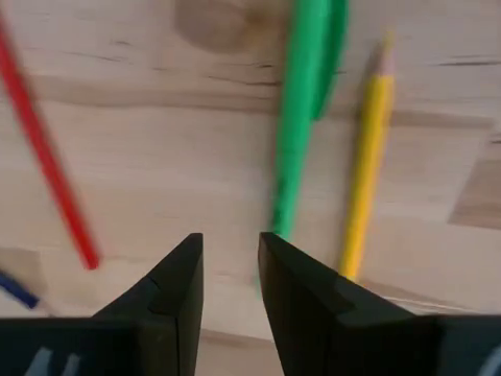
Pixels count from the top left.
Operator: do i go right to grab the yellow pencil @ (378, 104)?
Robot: yes
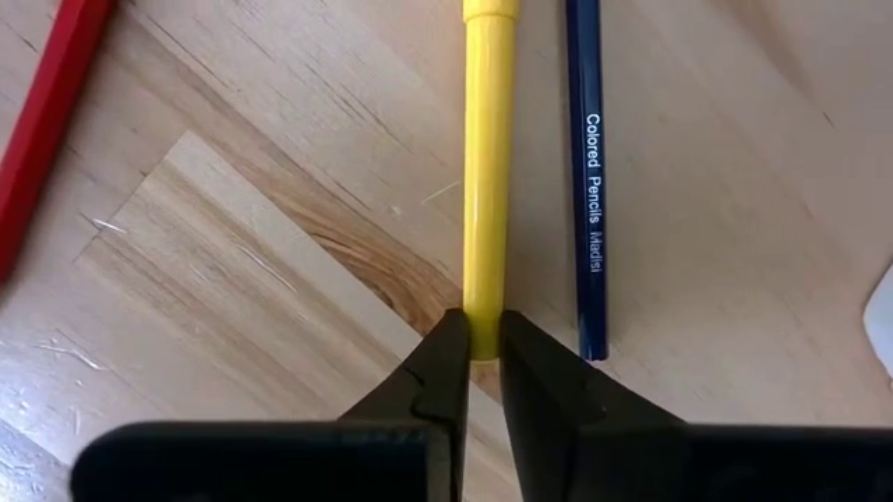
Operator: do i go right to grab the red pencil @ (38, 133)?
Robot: no
